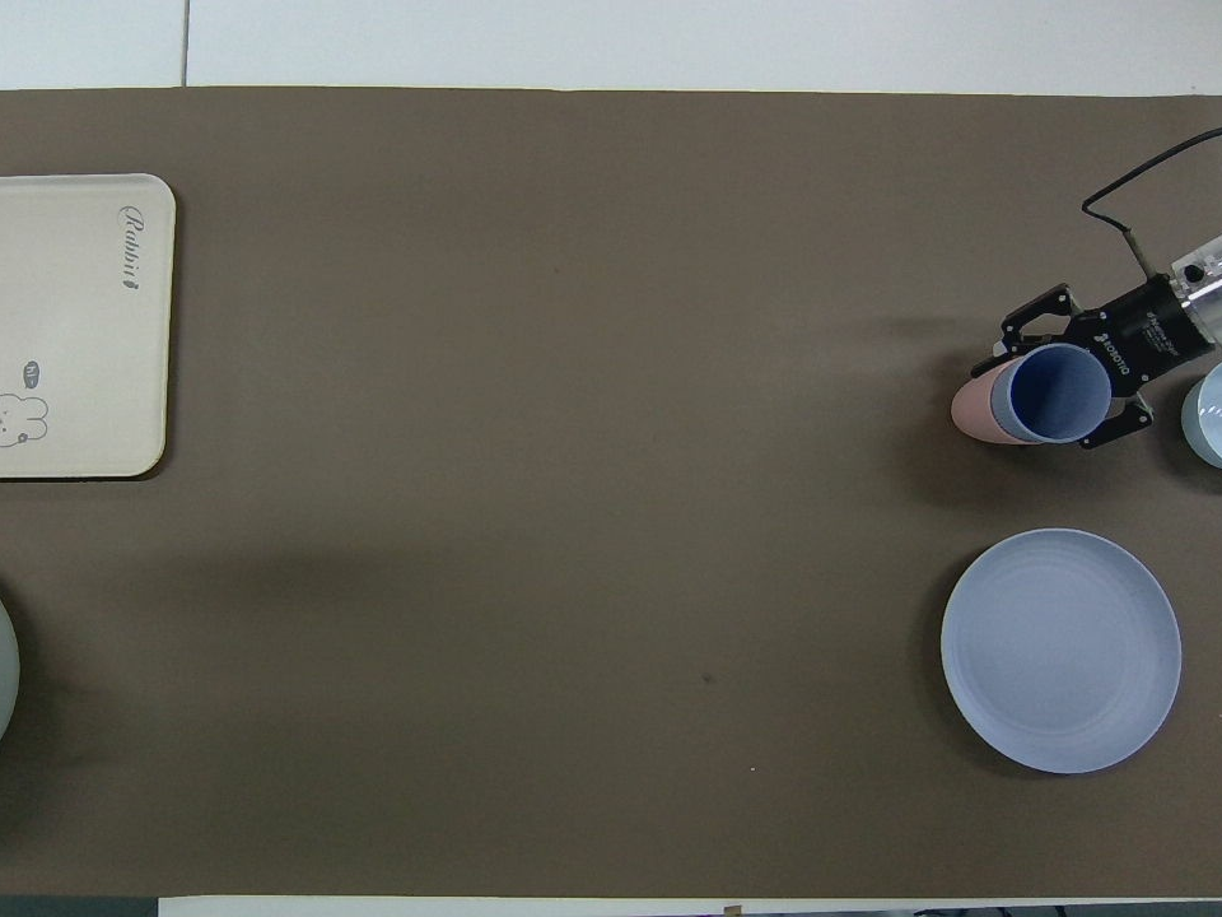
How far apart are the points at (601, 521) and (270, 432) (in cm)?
33.9
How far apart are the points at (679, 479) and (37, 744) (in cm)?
65.5
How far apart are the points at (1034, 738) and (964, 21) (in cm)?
72.6
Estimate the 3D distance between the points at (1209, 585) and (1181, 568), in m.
0.032
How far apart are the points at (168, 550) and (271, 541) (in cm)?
9.8
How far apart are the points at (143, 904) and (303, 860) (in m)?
0.145
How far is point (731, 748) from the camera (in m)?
0.826
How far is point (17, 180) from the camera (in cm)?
88.7
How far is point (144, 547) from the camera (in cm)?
84.3
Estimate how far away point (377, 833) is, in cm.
81.7
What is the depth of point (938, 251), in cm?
88.1
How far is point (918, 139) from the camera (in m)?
0.892
